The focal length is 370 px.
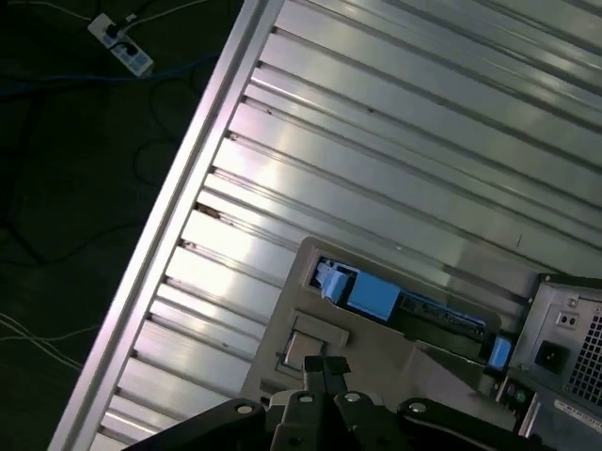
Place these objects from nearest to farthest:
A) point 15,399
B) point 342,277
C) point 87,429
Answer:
1. point 342,277
2. point 87,429
3. point 15,399

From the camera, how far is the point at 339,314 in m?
0.366

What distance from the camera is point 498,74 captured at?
392 millimetres

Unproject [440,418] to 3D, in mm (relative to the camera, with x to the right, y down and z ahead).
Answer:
(41, 54, 106)

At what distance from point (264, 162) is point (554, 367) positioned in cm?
33.1

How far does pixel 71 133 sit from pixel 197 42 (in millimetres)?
505

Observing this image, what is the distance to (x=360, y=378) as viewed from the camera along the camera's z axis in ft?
1.200

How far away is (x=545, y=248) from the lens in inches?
15.14

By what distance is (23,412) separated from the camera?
1.178m

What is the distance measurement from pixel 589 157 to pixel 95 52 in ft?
4.487

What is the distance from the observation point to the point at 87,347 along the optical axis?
1.185 m

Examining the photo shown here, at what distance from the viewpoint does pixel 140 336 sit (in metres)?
0.370

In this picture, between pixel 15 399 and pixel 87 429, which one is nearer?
pixel 87 429

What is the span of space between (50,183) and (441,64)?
124.2 centimetres

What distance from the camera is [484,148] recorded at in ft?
1.273

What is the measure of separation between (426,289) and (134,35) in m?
1.292

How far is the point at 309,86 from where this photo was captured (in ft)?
1.272

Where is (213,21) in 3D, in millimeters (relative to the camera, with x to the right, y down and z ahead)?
(-287, -698, 1237)

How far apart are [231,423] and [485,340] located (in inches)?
7.03

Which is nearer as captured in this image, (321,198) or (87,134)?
(321,198)

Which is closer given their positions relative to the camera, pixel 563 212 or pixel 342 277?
pixel 342 277

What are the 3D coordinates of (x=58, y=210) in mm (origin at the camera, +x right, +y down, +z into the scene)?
(-772, -61, 1189)

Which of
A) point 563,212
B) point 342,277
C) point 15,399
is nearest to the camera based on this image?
point 342,277
